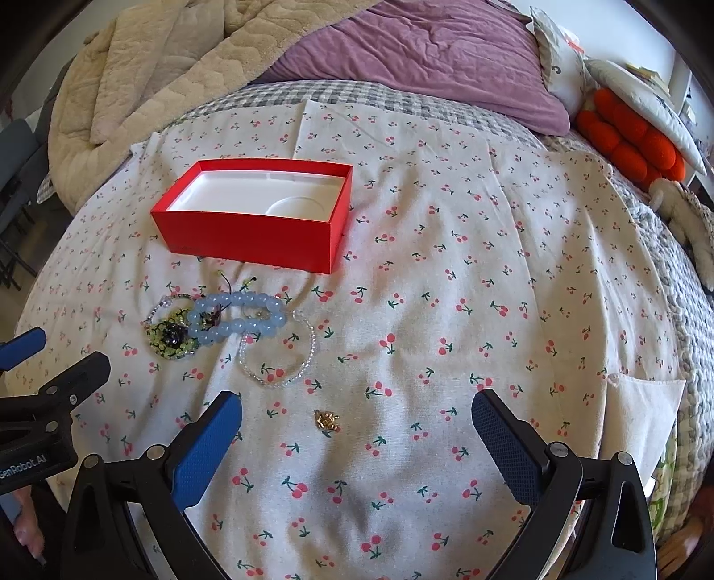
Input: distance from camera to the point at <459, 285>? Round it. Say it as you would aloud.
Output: Twenty-three centimetres.
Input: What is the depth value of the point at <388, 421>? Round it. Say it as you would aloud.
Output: Seventeen centimetres.
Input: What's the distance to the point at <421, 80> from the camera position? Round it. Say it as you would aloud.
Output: Forty-three centimetres.
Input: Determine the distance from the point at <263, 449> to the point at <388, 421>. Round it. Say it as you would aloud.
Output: Nine centimetres.
